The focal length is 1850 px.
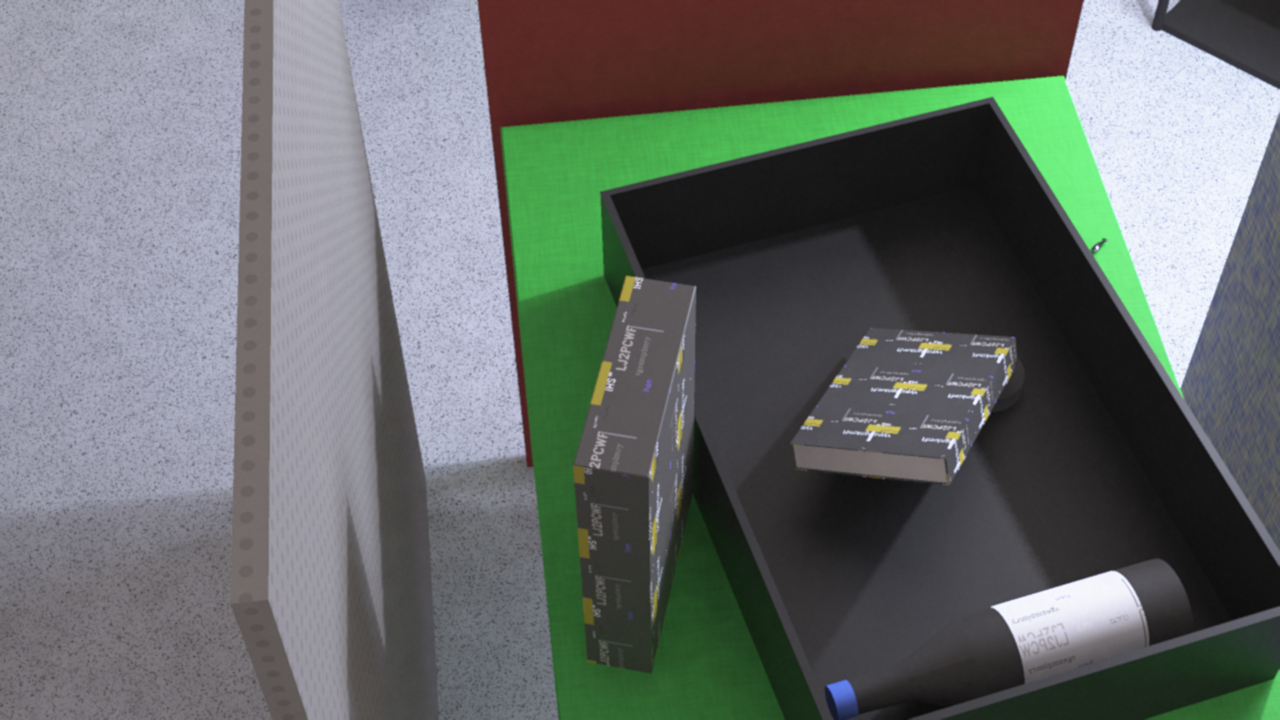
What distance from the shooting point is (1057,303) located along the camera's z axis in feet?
5.779

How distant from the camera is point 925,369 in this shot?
5.448 feet

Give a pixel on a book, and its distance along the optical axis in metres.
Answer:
[906,405], 1.613 metres

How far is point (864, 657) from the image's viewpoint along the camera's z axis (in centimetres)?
155.7

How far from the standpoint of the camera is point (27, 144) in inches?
112.67

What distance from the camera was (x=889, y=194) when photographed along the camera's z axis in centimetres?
185.8

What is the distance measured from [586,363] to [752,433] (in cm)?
17.6

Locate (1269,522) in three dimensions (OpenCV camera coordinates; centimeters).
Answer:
(76.0, 19.6, 223.8)

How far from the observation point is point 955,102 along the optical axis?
6.462ft

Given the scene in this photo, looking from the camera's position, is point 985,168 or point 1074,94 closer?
point 985,168

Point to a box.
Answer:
(636, 472)

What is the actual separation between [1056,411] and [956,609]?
0.239 m

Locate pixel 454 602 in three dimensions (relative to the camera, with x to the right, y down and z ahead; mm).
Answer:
(-235, 307, 2348)

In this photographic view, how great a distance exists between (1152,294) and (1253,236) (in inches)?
17.69

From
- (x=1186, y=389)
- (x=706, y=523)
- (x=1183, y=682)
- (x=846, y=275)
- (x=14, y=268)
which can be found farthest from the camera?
(x=14, y=268)

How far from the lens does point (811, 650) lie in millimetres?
1562

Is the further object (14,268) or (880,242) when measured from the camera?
(14,268)

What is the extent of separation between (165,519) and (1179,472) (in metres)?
1.374

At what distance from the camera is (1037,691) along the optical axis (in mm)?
1410
